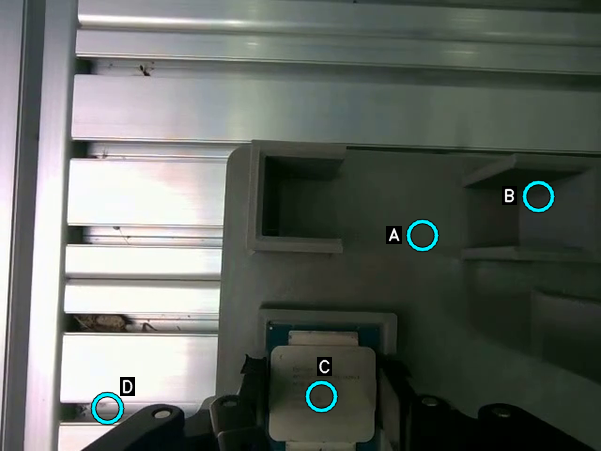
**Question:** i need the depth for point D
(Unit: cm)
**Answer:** 16.8 cm

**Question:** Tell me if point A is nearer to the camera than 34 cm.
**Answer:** Yes

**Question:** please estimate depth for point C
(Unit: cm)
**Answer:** 14.8 cm

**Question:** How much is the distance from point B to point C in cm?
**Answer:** 12.3 cm

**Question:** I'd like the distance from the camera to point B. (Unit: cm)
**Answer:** 15.6 cm

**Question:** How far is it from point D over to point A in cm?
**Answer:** 16.4 cm

